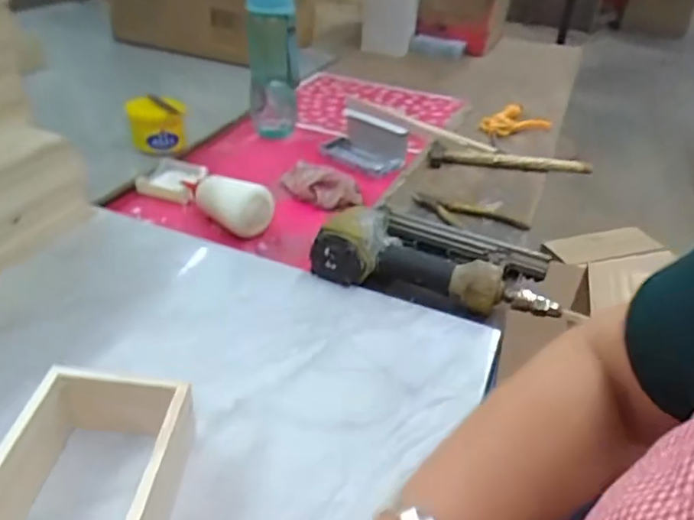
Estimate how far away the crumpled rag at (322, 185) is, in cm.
76.2
